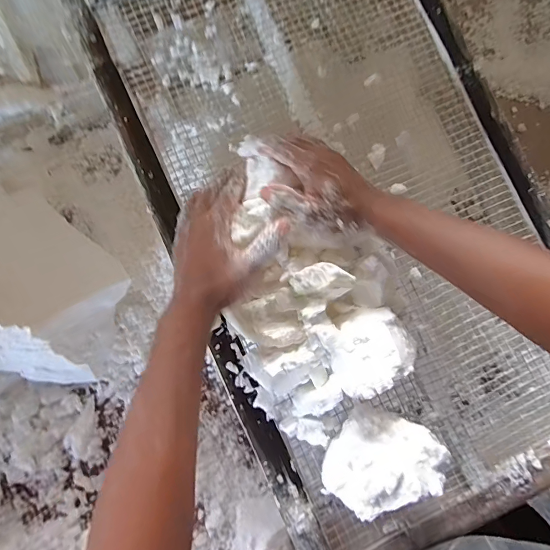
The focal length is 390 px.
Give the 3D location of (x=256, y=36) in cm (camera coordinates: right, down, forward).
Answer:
(-2.2, -29.5, 44.5)

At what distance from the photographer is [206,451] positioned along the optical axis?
0.61 m

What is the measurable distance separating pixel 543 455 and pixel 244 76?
0.55 m

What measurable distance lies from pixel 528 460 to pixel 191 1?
662 millimetres

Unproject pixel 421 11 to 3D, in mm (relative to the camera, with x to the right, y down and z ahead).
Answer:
(183, -331, 446)

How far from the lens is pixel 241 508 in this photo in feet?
1.93

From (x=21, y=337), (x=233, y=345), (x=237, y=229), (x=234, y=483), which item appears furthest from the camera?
(x=234, y=483)

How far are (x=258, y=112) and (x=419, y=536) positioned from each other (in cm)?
50.2

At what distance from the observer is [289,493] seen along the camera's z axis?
1.444 feet

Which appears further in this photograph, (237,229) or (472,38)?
(472,38)

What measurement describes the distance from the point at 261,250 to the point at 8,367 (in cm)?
49.1

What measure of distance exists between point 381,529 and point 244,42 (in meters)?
0.57

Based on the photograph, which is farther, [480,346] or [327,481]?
[480,346]

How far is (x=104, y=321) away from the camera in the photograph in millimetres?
622

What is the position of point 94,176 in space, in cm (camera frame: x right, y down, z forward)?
(-33.7, -19.1, 71.6)

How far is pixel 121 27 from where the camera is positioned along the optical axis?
0.44m

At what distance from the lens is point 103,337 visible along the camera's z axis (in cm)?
62.9

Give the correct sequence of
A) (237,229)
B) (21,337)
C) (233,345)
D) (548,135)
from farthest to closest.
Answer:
(548,135) → (21,337) → (233,345) → (237,229)

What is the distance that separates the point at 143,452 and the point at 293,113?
1.228ft

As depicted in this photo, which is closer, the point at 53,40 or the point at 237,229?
the point at 237,229

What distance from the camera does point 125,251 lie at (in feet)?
2.25

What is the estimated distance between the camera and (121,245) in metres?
0.69

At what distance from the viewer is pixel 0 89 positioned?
0.62m
